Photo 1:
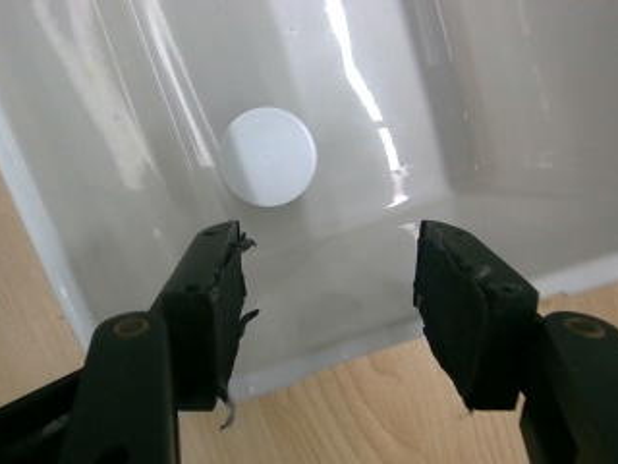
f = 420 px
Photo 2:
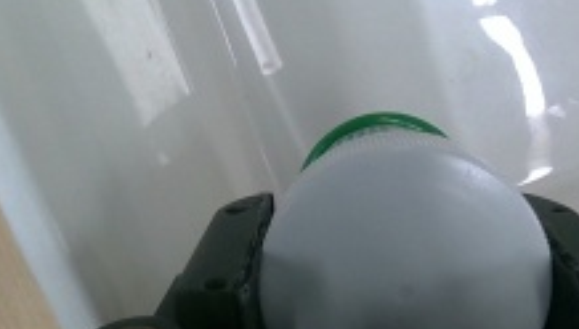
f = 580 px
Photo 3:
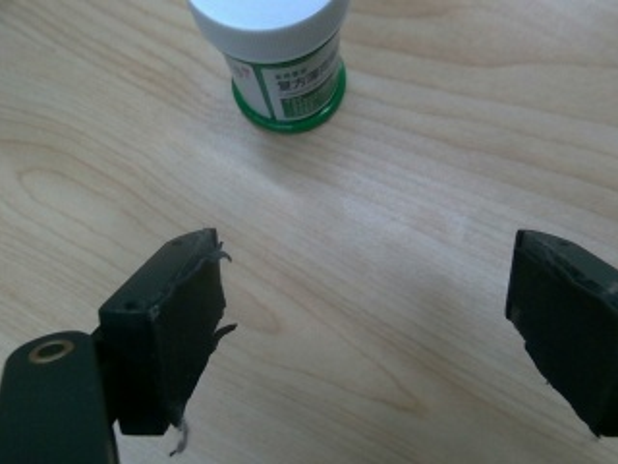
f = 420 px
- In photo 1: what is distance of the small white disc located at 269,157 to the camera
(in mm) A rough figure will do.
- 171 millimetres
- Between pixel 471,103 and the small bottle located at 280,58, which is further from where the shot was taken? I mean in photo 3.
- pixel 471,103
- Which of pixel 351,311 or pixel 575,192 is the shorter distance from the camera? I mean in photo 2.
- pixel 351,311
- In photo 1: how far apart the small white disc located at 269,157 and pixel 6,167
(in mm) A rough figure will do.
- 94 millimetres
